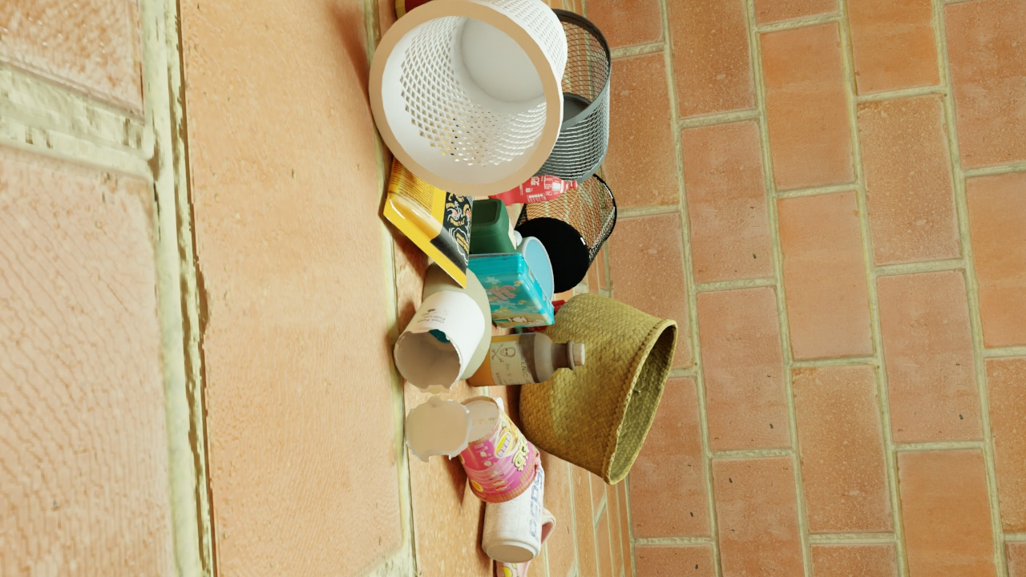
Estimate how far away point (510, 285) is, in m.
1.04
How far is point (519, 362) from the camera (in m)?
0.95
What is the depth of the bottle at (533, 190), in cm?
118.9
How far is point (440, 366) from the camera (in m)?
0.73
